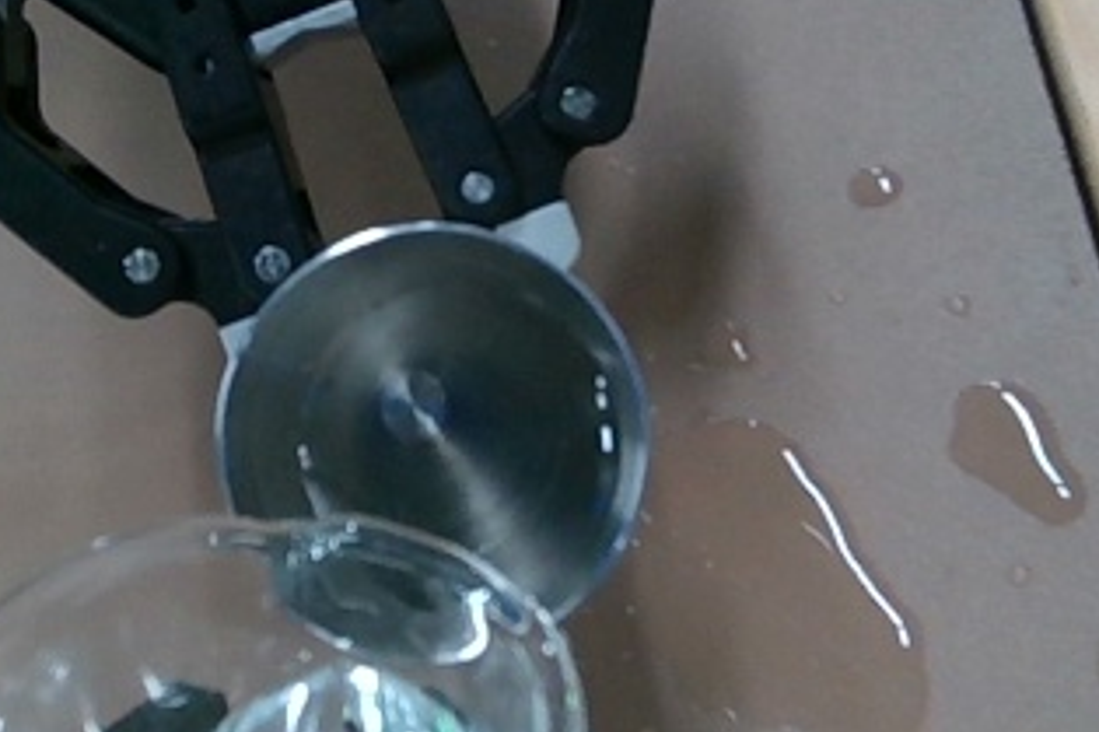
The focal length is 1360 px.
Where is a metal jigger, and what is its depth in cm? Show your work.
Position in the image: (435, 380)
Opposite edges: (251, 335), (647, 464)
Size in the image = √((647 − 251)² + (464 − 335)²) = 416 px
True size ≈ 4.5 cm
Depth = focal length × true size ÷ size in the image = 1360 × 4.5 ÷ 416 = 14.7 cm
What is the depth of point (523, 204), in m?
0.193
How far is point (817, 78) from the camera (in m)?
0.274
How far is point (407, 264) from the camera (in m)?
0.151
